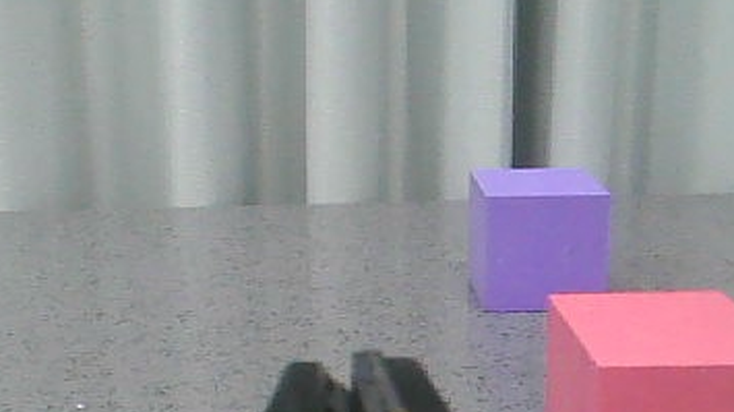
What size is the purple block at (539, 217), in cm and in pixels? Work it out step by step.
Actual size ≈ 7.5 cm
Edge pixels: (539, 168), (539, 309)
Size in pixels = 309 - 168 = 141 px
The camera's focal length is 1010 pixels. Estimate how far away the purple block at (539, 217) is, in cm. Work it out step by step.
Depth = focal length · actual size / size in pixels = 1010 · 7.5 / 141 = 53.7 cm
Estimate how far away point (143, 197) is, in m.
0.728
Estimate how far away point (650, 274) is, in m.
0.555
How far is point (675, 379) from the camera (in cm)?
29.1
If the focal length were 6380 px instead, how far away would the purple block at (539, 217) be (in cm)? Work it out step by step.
Depth = focal length · actual size / size in pixels = 6380 · 7.5 / 141 = 339.4 cm
